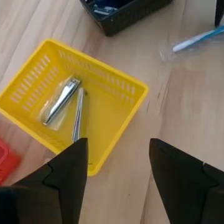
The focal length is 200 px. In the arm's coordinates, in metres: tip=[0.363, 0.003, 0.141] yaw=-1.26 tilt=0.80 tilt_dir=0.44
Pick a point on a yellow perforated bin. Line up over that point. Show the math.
Yellow perforated bin: pixel (106, 118)
Where the gripper would land: (127, 181)
Gap right in the image ≈ -0.024 m
Gap up in the image ≈ 0.080 m
Image right, in the arm's axes = (cos(yaw), sin(yaw)) = (cos(-1.26), sin(-1.26)) = (0.306, -0.952)
Image up, in the arm's axes = (-sin(yaw), cos(yaw)) = (0.952, 0.306)
Move = gap right × image right + gap up × image up = -0.024 × (0.306, -0.952) + 0.080 × (0.952, 0.306) = (0.069, 0.047) m
Goal = tip + move = (0.363, 0.003) + (0.069, 0.047) = (0.432, 0.050) m
Length of the move = √(0.069² + 0.047²) = 0.083 m
Lined up already (within 0.02 m)? 0.083 ≥ 0.02, so no
